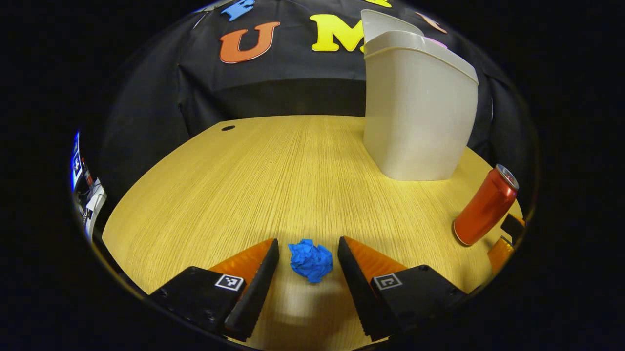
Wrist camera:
Let me check the distance from the spot at pixel (220, 107) to the spot at pixel (201, 214). Answer in cm. Round it. Reply in plain English. Just about 68 centimeters.
Quick one: depth of the spot at pixel (220, 107), in cm? Round it. Reply in plain English. Estimated at 59 centimeters.
Please report the distance between the lens and the spot at pixel (201, 214). Answer in cm. Round it. Reply in plain English. I'd say 17 centimeters.
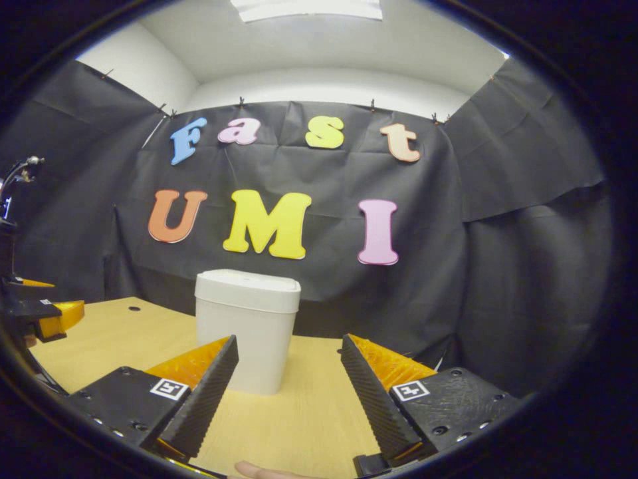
Let me check the distance from the spot at pixel (229, 175) to the spot at pixel (307, 333). Answer in cm. Round it. Reply in plain English. Just about 87 centimeters.
Quick one: depth of the spot at pixel (413, 233), in cm? Round it. Reply in plain English. Estimated at 84 centimeters.
Please report the distance between the lens and the spot at pixel (419, 303). Answer in cm. Round it. Reply in plain English. I'd say 79 centimeters.
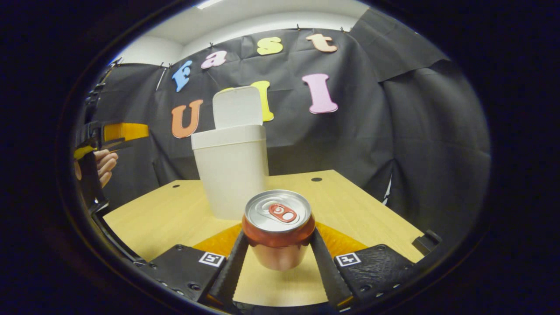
Let me check the distance from the spot at pixel (342, 216) to the spot at pixel (183, 172). Answer in cm. Round it. Reply in plain English. Just about 105 centimeters.
Quick one: depth of the spot at pixel (294, 225), in cm? Round it. Reply in plain English. Estimated at 9 centimeters.
Please report the distance between the lens and the spot at pixel (183, 172). Answer in cm. Round it. Reply in plain English. I'd say 86 centimeters.
